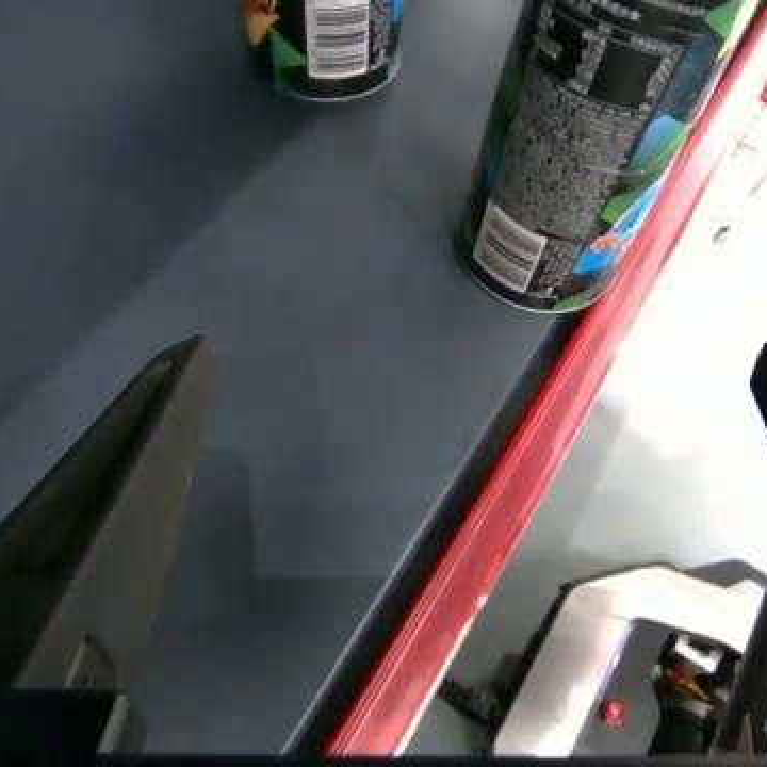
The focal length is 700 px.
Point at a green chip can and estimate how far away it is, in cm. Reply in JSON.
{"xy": [614, 67], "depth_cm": 17.9}
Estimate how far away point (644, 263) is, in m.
0.297
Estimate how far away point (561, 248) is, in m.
0.237
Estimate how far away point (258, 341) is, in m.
0.249
